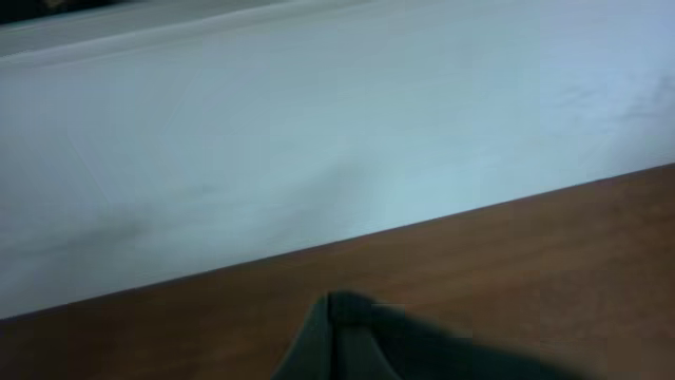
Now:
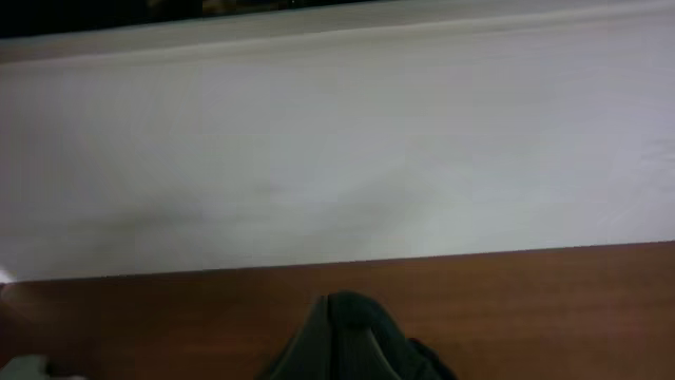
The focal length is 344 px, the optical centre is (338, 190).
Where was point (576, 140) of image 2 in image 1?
[503, 96]
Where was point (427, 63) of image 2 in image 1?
[346, 34]
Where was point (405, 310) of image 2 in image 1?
[366, 287]
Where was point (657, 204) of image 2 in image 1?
[582, 147]
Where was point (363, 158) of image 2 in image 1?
[299, 141]
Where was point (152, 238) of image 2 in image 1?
[87, 259]
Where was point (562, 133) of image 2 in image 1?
[489, 90]
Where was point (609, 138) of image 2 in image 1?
[532, 90]
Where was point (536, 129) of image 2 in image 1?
[464, 89]
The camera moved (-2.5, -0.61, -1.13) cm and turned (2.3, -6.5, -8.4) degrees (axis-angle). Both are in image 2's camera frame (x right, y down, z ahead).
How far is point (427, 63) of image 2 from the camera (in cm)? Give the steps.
In image 1: (346, 34)
Lens distortion: small
Without the rotation = (346, 34) rotated by (-2.3, 6.5, 8.4) degrees = (406, 54)
Disparity in x = 406 - 427 = -21 px
Pixels from centre = 406 - 338 = 68 px
Depth = (focal length * move right - pixels from centre * move ahead) / disparity = (344 * (-2.5) - 68 * (-1.13)) / (-21) = (-860 - (-76.84)) / (-21) = -783.16 / (-21) = 37.3 cm
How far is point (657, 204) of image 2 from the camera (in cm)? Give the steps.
In image 1: (582, 147)
Lens distortion: small
Without the rotation = (582, 147) rotated by (-2.3, 6.5, 8.4) degrees = (648, 200)
Disparity in x = 648 - 657 = -9 px, too small to triangulate
Depth by eye: about 51.3 cm
